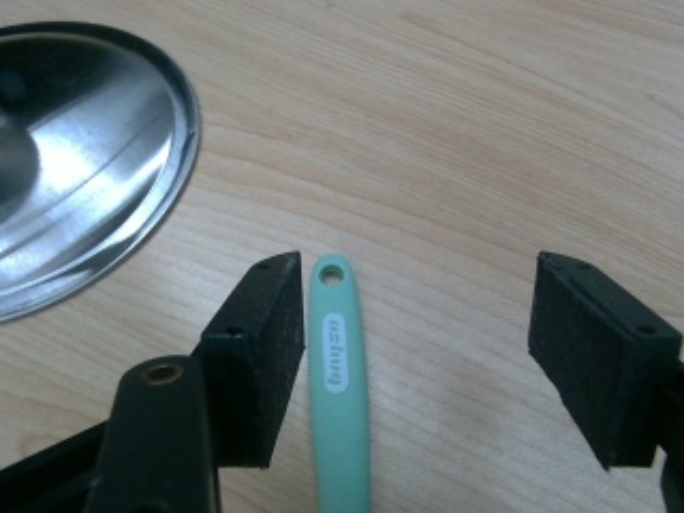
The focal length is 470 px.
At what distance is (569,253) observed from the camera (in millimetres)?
160

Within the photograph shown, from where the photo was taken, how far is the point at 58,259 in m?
0.17

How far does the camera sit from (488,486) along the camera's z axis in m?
0.13

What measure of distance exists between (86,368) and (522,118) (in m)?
0.18

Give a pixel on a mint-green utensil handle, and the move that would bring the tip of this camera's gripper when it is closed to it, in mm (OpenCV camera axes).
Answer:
[340,377], offset (-18, 29, 27)

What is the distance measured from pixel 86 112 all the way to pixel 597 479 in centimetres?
22.6

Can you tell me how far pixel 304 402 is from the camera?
0.474ft

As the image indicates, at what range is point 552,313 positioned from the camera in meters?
0.09

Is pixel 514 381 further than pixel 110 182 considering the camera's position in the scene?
No

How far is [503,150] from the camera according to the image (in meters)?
0.18

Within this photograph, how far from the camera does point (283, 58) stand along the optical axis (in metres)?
0.21

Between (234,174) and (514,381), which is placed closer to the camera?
(514,381)

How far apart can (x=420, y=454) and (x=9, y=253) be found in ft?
0.51

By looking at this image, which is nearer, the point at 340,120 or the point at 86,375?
the point at 86,375

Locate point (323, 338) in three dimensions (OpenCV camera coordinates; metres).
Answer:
(-0.005, 0.025, 0.144)

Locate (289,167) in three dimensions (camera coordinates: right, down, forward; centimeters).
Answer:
(-2.0, -3.5, 18.4)

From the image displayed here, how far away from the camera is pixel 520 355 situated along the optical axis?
146 millimetres

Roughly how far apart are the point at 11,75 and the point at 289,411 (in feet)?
0.60
